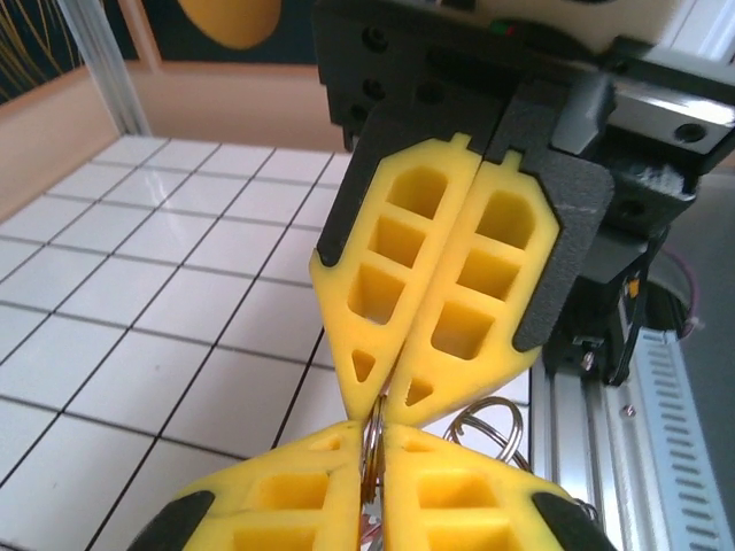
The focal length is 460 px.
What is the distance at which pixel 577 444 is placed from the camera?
14.02 inches

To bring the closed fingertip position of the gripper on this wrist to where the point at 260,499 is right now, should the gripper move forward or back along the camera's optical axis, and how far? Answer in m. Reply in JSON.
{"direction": "back", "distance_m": 0.026}

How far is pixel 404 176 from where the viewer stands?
0.098m

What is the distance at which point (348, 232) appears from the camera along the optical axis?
0.321 feet

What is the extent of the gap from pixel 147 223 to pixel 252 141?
28.6cm

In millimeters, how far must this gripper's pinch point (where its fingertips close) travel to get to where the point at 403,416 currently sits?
9

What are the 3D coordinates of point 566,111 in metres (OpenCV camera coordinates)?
(0.042, -0.035, 0.094)

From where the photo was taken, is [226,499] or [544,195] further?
[544,195]

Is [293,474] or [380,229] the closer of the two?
[293,474]

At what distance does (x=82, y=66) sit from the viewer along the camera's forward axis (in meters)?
0.755

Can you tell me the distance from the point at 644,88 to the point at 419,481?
9.9 centimetres

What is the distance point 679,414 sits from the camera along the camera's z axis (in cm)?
37.1

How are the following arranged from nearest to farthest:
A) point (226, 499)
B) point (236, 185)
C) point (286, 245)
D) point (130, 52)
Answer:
point (226, 499), point (286, 245), point (236, 185), point (130, 52)

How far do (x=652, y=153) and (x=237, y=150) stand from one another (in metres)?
0.712

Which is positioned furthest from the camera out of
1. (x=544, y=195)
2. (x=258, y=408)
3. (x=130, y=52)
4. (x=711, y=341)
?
(x=130, y=52)

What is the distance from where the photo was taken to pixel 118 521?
13.06 inches

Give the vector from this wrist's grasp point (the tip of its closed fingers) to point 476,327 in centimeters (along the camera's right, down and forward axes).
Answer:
(2.2, -2.4, 0.3)

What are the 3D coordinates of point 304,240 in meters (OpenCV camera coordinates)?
(-0.075, -0.047, 0.563)

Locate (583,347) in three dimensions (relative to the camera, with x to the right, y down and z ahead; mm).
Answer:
(200, 63, 413)

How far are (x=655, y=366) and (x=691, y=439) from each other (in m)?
0.069

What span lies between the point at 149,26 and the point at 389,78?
79.6 centimetres

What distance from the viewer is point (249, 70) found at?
0.736m

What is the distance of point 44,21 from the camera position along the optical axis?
68.3cm

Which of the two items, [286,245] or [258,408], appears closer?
[258,408]

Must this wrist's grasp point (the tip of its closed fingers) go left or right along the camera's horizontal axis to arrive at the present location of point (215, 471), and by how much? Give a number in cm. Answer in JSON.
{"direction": "left", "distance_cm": 12.0}

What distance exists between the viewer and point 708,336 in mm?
428

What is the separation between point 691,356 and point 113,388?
534 mm
